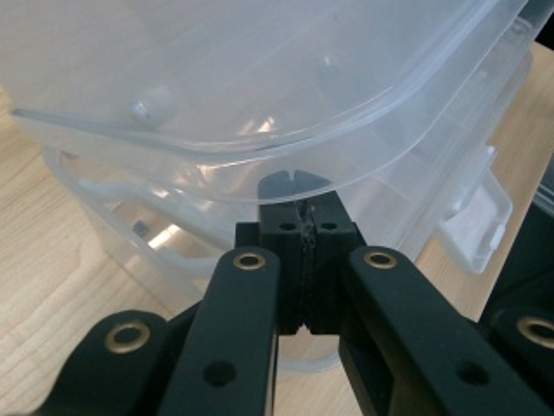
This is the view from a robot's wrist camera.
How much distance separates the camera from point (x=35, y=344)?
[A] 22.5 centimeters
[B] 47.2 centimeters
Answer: A
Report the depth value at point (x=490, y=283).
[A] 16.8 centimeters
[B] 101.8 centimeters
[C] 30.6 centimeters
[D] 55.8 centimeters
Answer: C
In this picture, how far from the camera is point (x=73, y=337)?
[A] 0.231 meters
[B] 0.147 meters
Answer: A
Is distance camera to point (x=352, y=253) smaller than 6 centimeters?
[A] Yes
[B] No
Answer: B
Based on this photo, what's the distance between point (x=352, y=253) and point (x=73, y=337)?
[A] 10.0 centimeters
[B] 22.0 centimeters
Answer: B
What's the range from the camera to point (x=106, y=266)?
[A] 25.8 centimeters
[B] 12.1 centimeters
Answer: A
